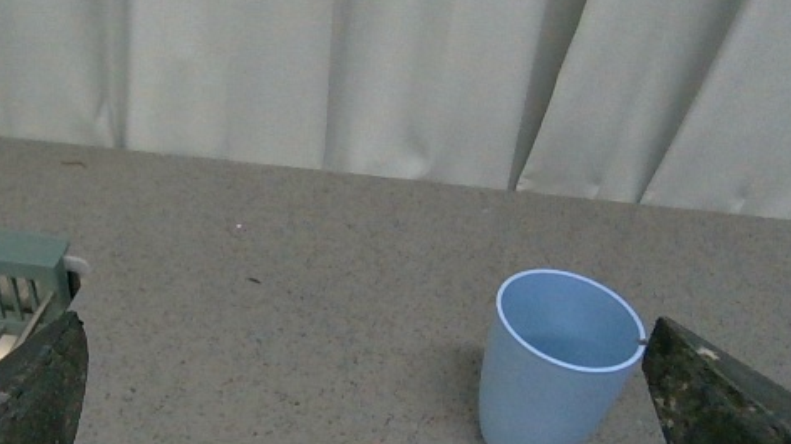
fingertips to the cup under 20 cm? Return a boolean.
False
